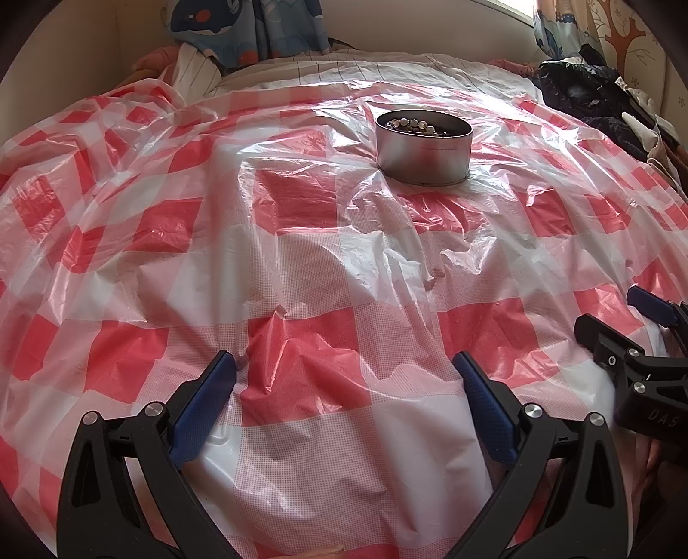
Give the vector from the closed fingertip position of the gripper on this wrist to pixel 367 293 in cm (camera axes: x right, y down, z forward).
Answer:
(1.3, -2.8, 0.1)

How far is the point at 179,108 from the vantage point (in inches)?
15.02

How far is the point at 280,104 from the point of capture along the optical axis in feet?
1.251

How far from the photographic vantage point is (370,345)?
112 millimetres

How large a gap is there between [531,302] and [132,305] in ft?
0.800

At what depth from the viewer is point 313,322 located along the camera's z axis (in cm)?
12.0

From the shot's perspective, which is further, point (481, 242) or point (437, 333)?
point (481, 242)

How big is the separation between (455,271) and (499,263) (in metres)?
0.033

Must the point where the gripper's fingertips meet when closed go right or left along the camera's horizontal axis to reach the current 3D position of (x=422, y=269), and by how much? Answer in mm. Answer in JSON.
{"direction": "right", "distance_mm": 46}

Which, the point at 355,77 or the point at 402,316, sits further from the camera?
the point at 355,77

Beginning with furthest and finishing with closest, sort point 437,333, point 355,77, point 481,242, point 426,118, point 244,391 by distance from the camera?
point 355,77
point 426,118
point 481,242
point 437,333
point 244,391

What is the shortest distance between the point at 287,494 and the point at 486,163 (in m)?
0.308

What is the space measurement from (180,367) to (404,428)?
0.338ft

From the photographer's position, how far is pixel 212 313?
0.404 feet

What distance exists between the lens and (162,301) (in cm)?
13.0

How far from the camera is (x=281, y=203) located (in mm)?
161

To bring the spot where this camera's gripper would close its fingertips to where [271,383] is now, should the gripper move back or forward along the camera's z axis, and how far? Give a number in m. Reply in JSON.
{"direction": "back", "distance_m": 0.039}

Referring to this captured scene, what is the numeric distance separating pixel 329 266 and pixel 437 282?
0.060 meters

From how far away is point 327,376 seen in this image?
0.308 feet

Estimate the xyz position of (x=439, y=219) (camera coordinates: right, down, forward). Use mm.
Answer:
(67, -42, 171)

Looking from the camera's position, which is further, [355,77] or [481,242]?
[355,77]

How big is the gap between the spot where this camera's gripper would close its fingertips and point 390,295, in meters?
0.037

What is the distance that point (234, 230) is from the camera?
145 mm

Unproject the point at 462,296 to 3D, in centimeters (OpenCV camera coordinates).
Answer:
(6.6, 0.9, 13.5)

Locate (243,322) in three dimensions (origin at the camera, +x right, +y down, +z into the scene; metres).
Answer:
(-0.047, 0.020, 0.118)

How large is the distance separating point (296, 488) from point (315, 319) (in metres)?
0.074

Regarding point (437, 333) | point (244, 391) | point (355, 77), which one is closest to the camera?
point (244, 391)
